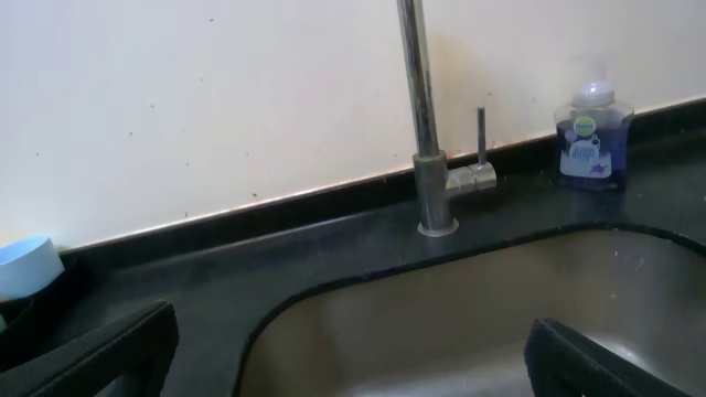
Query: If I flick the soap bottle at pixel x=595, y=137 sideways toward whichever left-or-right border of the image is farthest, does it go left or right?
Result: left
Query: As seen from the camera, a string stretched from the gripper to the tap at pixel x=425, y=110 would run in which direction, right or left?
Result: right
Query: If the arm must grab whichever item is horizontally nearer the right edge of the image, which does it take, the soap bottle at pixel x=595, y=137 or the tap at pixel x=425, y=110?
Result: the soap bottle
